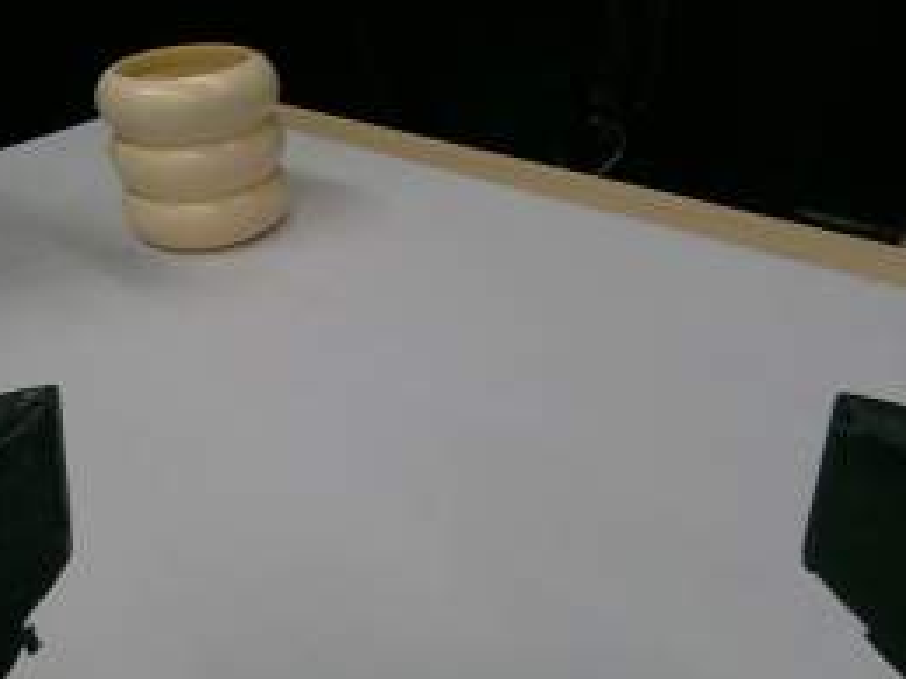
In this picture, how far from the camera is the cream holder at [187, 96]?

399 millimetres.

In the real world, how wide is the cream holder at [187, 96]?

99 millimetres.

